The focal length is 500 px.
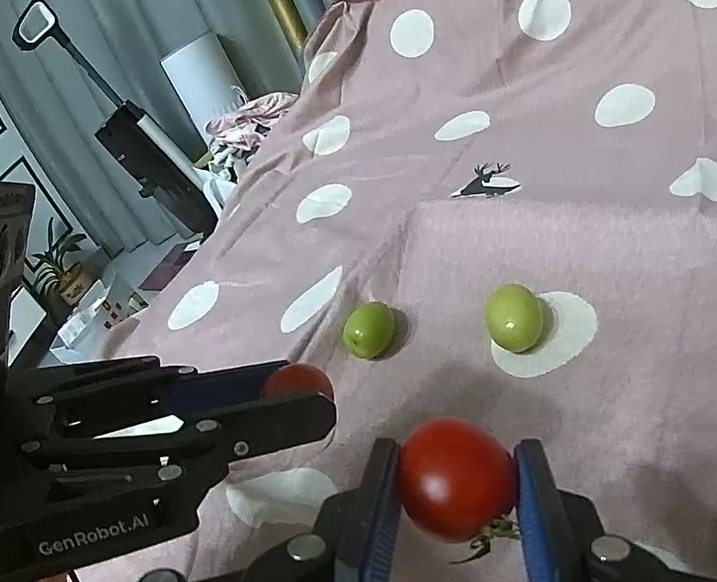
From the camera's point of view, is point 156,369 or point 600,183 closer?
point 156,369

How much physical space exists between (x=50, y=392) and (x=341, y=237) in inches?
13.01

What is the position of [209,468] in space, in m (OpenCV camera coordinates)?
(-0.046, 0.051, 0.136)

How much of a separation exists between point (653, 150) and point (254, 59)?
1.177 metres

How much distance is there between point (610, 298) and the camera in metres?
0.279

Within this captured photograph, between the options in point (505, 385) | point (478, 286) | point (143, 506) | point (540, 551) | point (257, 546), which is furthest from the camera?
point (478, 286)

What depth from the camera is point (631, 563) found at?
0.208 ft

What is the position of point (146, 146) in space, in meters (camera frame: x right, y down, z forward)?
(-0.656, -0.434, 1.356)

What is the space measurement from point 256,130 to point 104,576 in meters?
0.733

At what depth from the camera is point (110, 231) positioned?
228.8 cm

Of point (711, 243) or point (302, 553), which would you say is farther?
point (711, 243)

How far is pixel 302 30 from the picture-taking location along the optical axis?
112.1cm

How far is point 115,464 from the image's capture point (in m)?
0.128

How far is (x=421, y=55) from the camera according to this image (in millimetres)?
622

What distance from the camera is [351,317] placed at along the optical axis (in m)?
0.347

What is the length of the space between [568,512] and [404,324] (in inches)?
10.85

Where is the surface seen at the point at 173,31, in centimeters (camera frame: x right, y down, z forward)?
(-60.4, -78.8, 129.7)

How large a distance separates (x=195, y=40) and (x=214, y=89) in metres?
0.147

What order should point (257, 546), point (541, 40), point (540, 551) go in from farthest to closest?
point (541, 40), point (257, 546), point (540, 551)

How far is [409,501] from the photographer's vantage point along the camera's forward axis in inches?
4.12

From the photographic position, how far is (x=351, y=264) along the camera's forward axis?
0.397 meters

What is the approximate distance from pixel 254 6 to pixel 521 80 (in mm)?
938

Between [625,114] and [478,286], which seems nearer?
[478,286]
